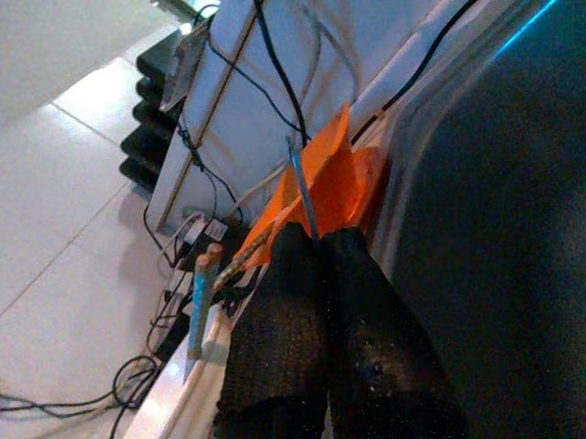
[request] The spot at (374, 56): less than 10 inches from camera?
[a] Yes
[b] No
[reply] [b]
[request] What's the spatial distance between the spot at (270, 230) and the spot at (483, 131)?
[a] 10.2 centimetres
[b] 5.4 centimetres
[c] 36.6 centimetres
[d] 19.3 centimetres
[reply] [d]
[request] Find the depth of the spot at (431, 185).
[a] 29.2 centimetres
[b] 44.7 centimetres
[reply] [a]
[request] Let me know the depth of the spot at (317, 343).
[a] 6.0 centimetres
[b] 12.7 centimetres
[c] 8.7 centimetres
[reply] [a]
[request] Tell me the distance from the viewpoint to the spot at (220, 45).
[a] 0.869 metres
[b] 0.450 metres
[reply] [b]
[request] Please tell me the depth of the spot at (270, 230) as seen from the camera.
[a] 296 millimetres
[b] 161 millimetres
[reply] [a]
